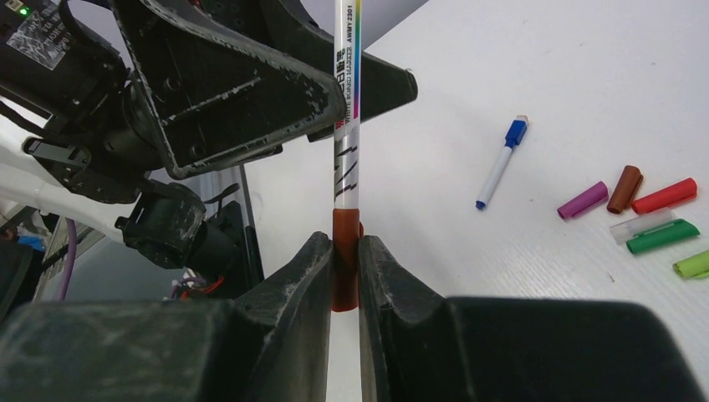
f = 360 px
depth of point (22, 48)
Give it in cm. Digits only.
18.2
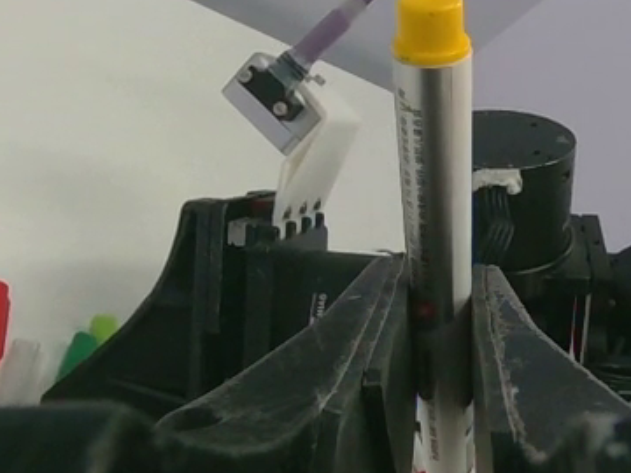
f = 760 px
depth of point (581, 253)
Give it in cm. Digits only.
26.3
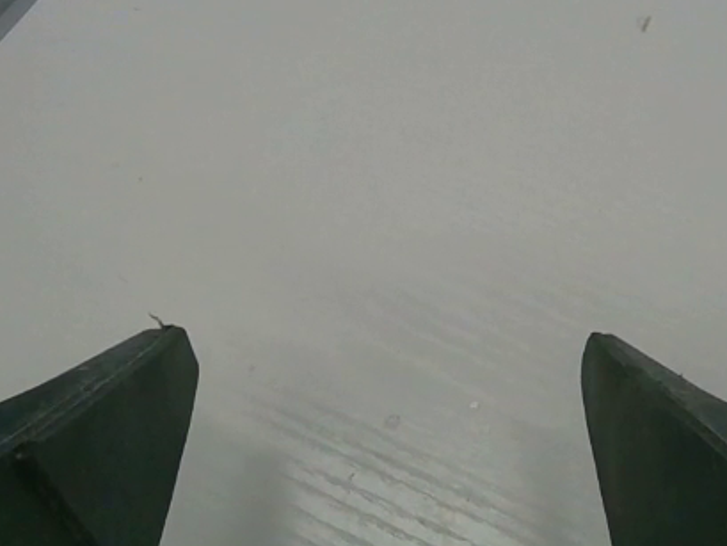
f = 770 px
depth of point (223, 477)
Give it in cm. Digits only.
19.3
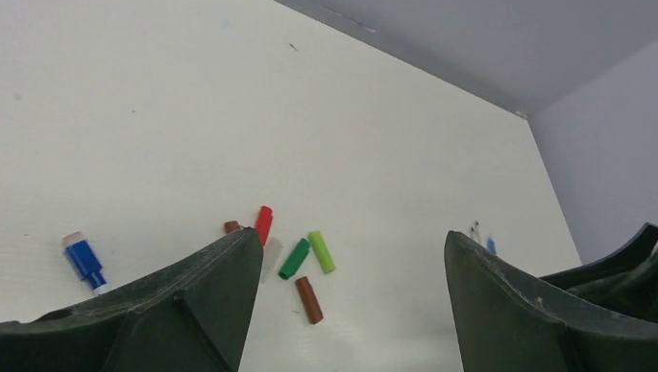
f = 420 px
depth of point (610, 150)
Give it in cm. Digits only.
73.8
